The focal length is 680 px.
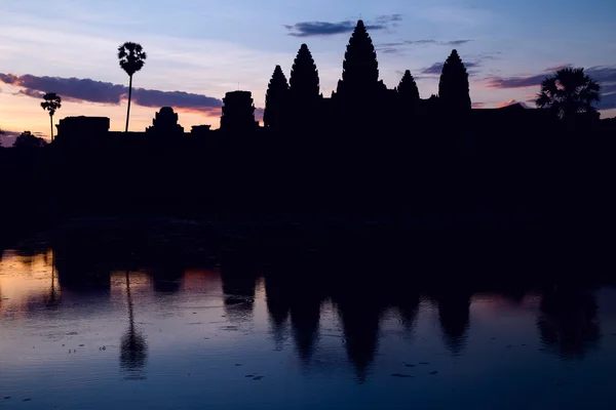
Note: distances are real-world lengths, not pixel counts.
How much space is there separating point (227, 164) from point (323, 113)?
12.4 meters

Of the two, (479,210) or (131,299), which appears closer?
(131,299)

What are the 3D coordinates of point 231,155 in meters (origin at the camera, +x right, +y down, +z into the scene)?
(-6.74, -4.39, 59.66)

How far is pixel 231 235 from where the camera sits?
31.3 meters

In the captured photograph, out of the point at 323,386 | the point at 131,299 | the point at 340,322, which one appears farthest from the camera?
the point at 131,299

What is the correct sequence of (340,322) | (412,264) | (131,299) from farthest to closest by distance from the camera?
(412,264) > (131,299) > (340,322)

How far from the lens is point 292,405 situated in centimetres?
835

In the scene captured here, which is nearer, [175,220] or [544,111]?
[175,220]

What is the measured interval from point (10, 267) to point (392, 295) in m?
12.4

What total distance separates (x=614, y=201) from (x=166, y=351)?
42201 mm

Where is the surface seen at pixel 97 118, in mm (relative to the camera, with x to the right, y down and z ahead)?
(-20570, -8458, 66000)

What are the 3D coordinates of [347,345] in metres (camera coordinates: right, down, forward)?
(0.65, 2.33, 11.16)

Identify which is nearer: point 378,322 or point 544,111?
point 378,322

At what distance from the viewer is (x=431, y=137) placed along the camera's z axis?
61094 mm

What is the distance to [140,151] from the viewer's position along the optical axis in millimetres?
61188

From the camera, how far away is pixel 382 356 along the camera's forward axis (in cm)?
1054

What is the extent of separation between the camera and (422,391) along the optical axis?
885cm

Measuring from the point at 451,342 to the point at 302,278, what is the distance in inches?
289

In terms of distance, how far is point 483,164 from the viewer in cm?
5591

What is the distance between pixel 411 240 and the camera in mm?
28719

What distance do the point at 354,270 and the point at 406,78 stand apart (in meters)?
62.2

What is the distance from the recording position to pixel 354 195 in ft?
180

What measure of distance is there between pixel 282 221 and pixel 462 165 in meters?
22.5
